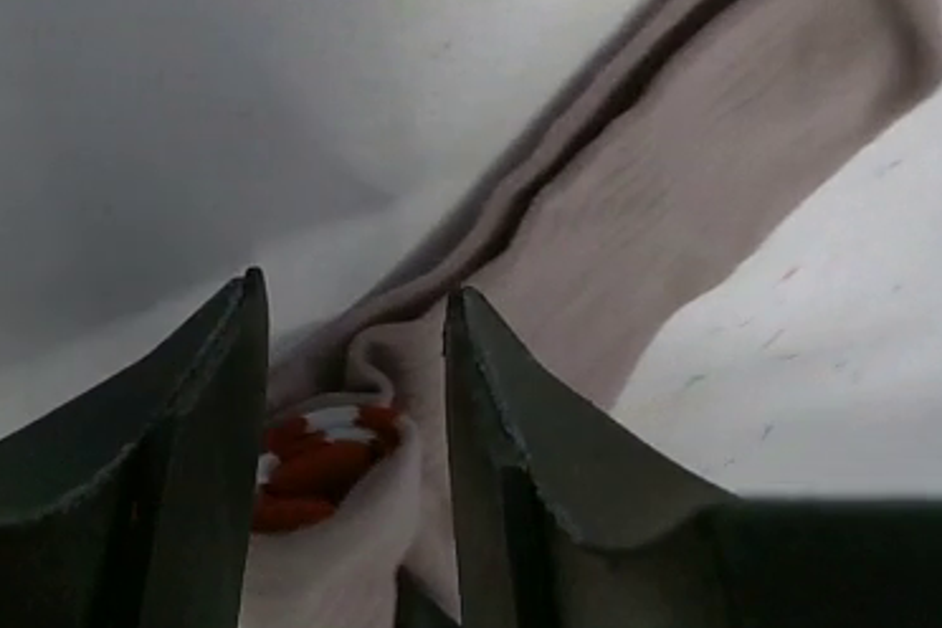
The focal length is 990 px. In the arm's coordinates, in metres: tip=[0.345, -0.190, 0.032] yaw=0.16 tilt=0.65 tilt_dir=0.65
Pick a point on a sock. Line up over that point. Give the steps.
Sock: pixel (801, 39)
Going straight down, the gripper lands at: (290, 233)
Offset right in the picture ~ 0.107 m
Offset up in the picture ~ 0.013 m
Picture right, in the arm's axes = (cos(yaw), sin(yaw)) = (cos(0.16), sin(0.16)) = (0.987, 0.159)
Picture up, in the arm's axes = (-sin(yaw), cos(yaw)) = (-0.159, 0.987)
Move = offset right * picture right + offset up * picture up = 0.107 * (0.987, 0.159) + 0.013 * (-0.159, 0.987) = (0.104, 0.030) m
Goal = tip + move = (0.345, -0.190) + (0.104, 0.030) = (0.449, -0.160) m
Distance to move = sqrt(0.104**2 + 0.030**2) = 0.108 m
Lined up before moving (within 0.02 m)? 0.108 >= 0.02, so no
